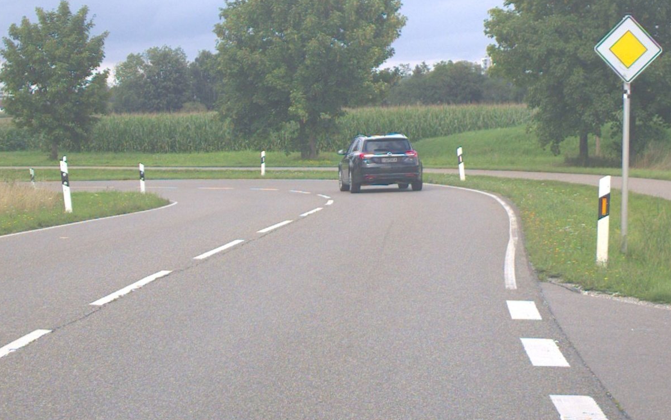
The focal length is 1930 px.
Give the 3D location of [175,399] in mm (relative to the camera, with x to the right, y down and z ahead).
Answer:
(-889, 1047, 10740)

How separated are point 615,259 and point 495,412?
35.0 feet

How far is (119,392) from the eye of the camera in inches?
426

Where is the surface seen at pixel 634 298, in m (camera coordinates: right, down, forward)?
(2.80, 0.82, 18.20)

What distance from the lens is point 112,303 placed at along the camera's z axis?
16.0 m

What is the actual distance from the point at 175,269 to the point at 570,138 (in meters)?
50.8

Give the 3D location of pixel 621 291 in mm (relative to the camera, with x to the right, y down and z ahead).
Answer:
(2741, 772, 18659)

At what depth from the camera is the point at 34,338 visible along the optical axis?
13302 mm

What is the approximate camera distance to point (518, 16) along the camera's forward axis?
69311 mm

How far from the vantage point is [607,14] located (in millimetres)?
66122

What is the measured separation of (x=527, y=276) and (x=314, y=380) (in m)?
8.47

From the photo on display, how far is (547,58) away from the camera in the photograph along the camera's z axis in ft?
219

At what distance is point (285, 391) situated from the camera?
11046 mm

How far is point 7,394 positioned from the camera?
10603 mm

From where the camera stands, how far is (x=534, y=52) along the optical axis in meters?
68.7
